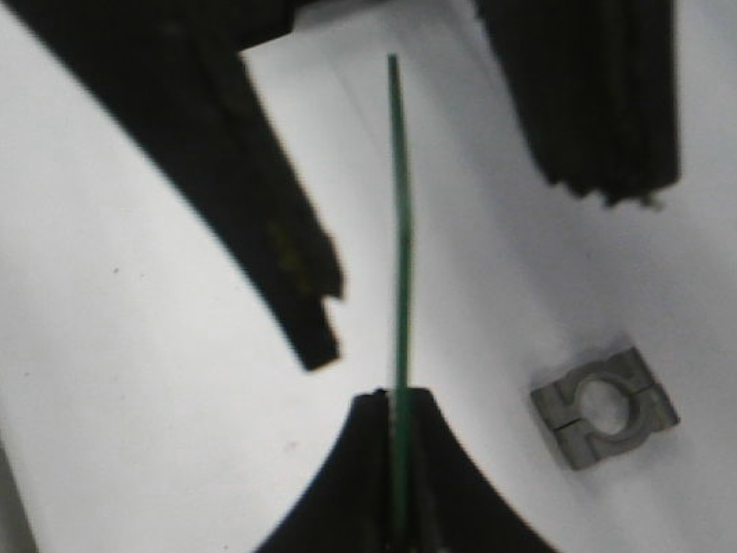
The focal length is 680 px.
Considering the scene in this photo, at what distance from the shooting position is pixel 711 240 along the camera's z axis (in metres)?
0.33

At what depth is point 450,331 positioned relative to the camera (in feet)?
1.04

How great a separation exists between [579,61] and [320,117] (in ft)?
0.91

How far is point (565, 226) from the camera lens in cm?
33.5

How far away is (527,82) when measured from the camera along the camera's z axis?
0.379ft

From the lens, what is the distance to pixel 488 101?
354 mm

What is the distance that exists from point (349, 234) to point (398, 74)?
91mm

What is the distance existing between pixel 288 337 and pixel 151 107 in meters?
0.04

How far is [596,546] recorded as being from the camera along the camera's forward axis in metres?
0.29

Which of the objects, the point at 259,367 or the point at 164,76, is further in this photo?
the point at 259,367

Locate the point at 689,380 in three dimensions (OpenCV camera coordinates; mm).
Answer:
(147, 48, 314)

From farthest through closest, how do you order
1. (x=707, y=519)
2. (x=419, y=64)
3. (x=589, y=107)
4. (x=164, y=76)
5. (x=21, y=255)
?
(x=419, y=64), (x=21, y=255), (x=707, y=519), (x=589, y=107), (x=164, y=76)

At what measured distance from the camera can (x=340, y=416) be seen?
0.30 m

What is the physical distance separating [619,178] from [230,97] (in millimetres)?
76

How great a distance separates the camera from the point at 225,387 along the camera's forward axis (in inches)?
12.09

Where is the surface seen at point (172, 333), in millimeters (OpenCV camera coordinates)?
(-89, 26, 313)

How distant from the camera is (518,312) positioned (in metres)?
0.32

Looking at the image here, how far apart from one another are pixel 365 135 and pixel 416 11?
0.08 meters

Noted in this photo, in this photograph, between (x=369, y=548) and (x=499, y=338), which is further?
(x=499, y=338)

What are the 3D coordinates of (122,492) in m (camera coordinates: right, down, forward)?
(-0.103, 0.090, 0.293)

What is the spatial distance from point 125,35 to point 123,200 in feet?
0.94

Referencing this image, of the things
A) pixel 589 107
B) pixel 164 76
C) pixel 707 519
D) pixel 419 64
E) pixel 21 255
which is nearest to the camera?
pixel 164 76

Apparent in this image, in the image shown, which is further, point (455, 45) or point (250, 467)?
point (455, 45)
